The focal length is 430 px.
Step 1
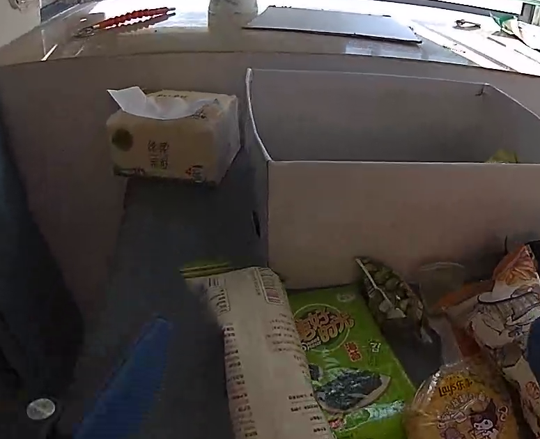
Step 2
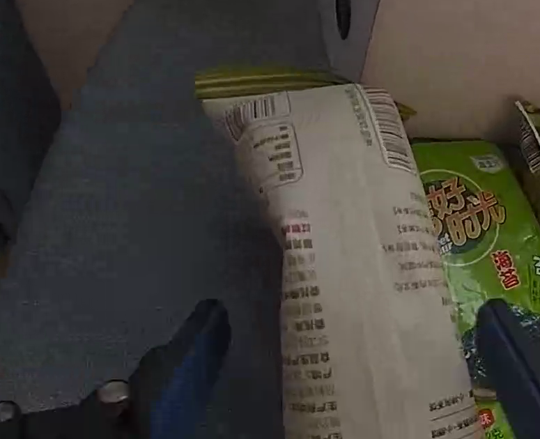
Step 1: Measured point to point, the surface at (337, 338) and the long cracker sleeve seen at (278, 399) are 3.4 inches apart.
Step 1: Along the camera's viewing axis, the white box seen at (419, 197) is 12.0 inches out.
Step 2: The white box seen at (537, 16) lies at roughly 5.2 inches from the camera.
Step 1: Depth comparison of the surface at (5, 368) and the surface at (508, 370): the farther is the surface at (5, 368).
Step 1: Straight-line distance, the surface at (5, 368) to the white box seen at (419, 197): 29.9 inches.
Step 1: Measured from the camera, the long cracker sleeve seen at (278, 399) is 8.6 inches away.
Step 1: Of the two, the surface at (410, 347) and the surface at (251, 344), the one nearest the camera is the surface at (251, 344).
